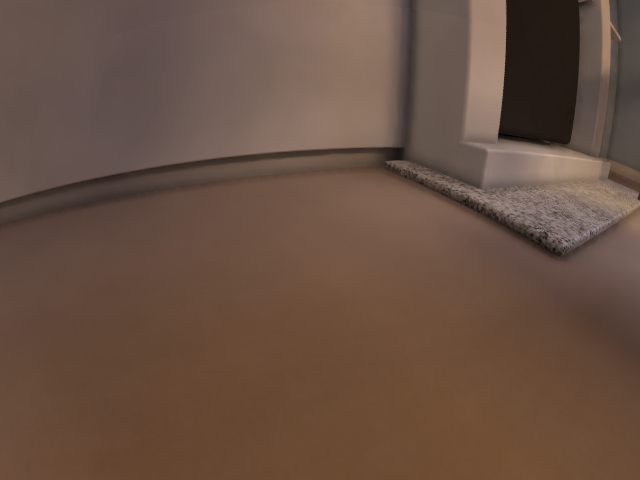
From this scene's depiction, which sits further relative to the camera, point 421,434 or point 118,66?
point 118,66

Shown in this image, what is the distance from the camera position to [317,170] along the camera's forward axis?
0.792 m

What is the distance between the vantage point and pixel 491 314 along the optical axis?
284 mm

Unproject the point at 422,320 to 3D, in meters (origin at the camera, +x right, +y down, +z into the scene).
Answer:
(0.101, 0.080, 0.281)

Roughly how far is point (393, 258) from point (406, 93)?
594 mm

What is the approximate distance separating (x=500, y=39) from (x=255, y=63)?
61.1 centimetres

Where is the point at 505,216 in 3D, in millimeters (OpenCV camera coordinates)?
(341, -43, 486)

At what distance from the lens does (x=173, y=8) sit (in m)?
0.457

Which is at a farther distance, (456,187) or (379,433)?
(456,187)

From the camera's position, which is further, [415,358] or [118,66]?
[118,66]

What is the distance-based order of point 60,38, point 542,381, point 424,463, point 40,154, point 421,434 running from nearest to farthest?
point 424,463
point 421,434
point 542,381
point 60,38
point 40,154

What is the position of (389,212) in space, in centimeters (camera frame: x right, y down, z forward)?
(12.5, -4.9, 53.4)

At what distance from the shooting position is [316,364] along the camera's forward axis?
0.765 ft

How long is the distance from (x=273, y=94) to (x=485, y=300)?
0.599 meters

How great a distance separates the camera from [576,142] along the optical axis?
1.084 meters

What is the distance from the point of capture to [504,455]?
0.145 metres

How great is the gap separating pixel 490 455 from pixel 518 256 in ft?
1.096

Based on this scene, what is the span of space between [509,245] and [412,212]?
0.613 ft

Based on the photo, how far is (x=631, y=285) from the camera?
30.8 centimetres

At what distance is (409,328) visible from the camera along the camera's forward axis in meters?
0.271

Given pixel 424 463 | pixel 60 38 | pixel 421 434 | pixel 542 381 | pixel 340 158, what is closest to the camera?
pixel 424 463

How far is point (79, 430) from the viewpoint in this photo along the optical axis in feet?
0.473

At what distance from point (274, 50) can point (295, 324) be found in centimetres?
60.2
